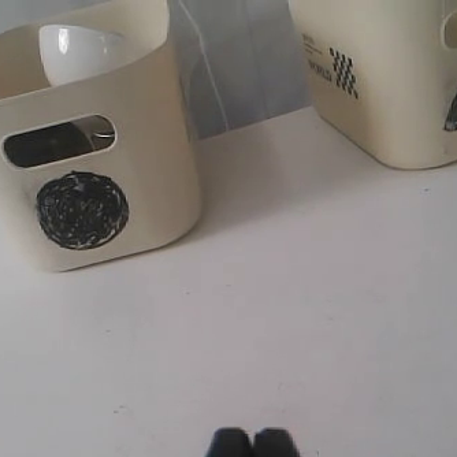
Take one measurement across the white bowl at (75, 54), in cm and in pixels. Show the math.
Physical span ≈ 7.0 cm
Edges: (41, 58), (125, 37)
Span in pixels = √((125 - 41)² + (58 - 37)²) = 87 px
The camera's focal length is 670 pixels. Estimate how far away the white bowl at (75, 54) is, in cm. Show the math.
Depth = focal length · physical span / span in pixels = 670 · 7.0 / 87 = 53.9 cm
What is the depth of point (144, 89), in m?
0.449
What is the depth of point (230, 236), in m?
0.524
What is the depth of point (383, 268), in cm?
43.6
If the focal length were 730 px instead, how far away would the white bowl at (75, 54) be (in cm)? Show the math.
Depth = focal length · physical span / span in pixels = 730 · 7.0 / 87 = 58.7 cm
